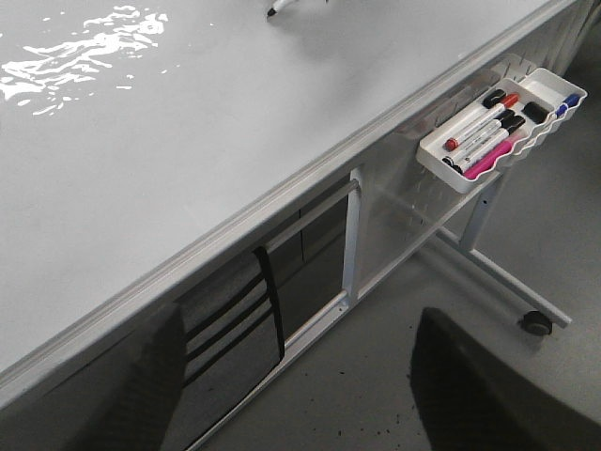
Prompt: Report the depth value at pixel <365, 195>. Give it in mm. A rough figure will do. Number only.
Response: 542

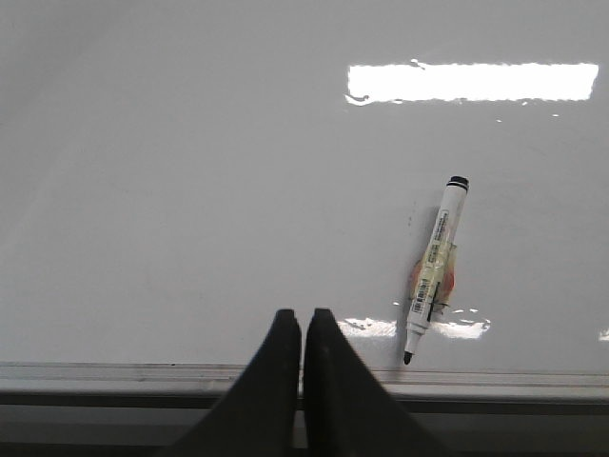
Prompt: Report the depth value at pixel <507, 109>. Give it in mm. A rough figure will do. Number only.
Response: 392

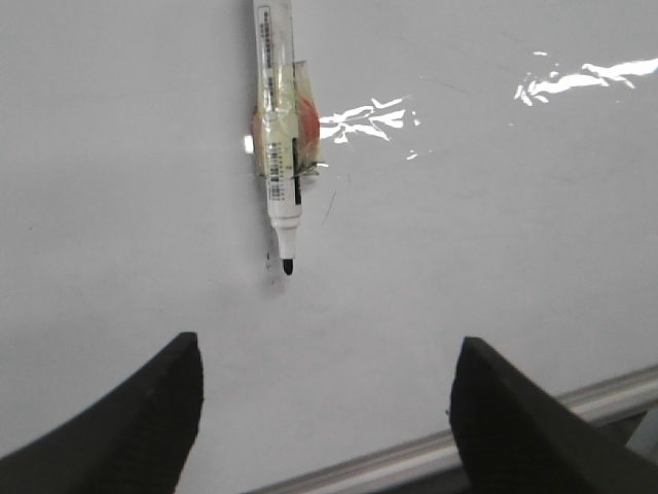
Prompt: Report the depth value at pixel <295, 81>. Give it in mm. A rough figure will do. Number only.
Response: 211

